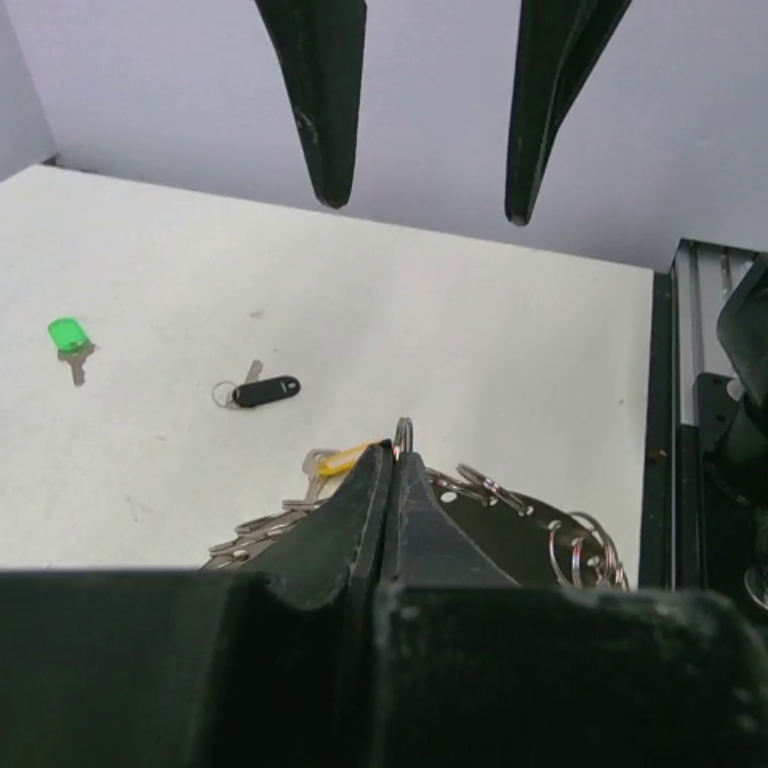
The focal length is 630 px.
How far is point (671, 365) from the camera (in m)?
0.492
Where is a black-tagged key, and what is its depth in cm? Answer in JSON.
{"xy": [282, 388], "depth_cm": 45.4}
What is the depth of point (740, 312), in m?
0.336
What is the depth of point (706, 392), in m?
0.456
